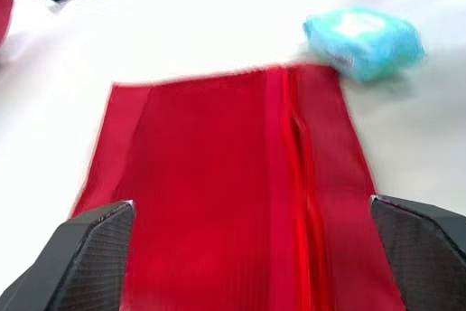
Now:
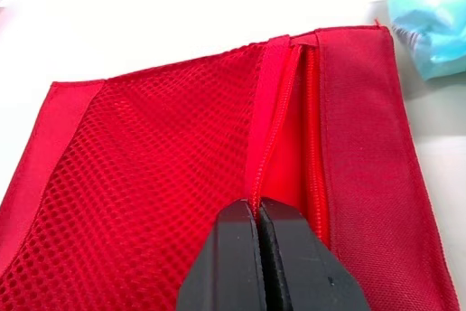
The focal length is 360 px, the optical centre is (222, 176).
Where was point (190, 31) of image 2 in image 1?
[184, 55]
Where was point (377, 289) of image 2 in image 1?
[310, 157]
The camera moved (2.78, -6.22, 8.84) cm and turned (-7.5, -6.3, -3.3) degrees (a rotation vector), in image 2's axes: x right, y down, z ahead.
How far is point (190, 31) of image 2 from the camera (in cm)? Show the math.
In image 1: (184, 55)
Lens distortion: small
With the camera's turn undone = (184, 55) rotated by (7.5, 6.3, 3.3) degrees = (232, 0)
Shift in x = 232 - 190 = 42 px
Pixels from centre = 232 - 222 = 10 px
Depth = (focal length * move right - pixels from centre * move ahead) / shift = (360 * 2.78 - 10 * 8.84) / 42 = (1000.8 - 88.4) / 42 = 912.4 / 42 = 21.7 cm
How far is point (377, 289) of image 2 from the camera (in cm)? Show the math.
In image 1: (310, 157)
Lens distortion: small
With the camera's turn undone = (310, 157) rotated by (7.5, 6.3, 3.3) degrees = (357, 114)
Shift in y = 114 - 289 = -175 px
Pixels from centre = 114 - 176 = -62 px
Depth = (focal length * move down - pixels from centre * move ahead) / shift = (360 * (-6.22) - (-62) * 8.84) / (-175) = (-2239.2 - (-548.08)) / (-175) = -1691.12 / (-175) = 9.7 cm
